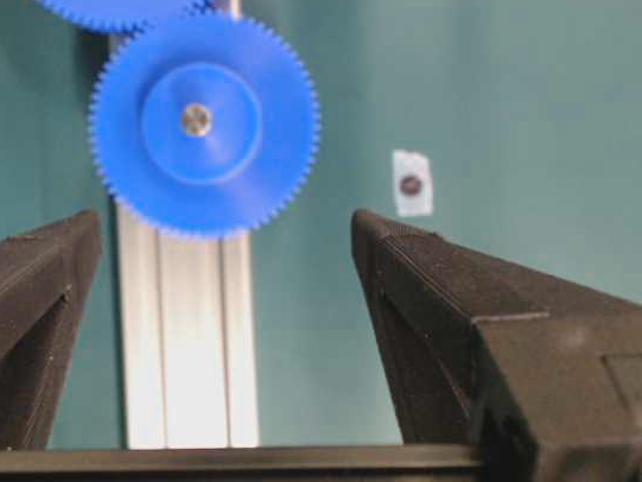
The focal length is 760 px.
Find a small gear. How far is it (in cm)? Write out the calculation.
Position in the image: (205, 114)
Edges: (93, 104), (316, 146)
Apparent size = sqrt((316 - 93)^2 + (146 - 104)^2) = 227 px
Real size ≈ 10.0 cm
Depth = focal length * real size / apparent size = 760 * 10.0 / 227 = 33.5 cm
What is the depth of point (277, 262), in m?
0.385
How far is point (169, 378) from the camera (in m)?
0.372
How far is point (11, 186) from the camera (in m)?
0.391
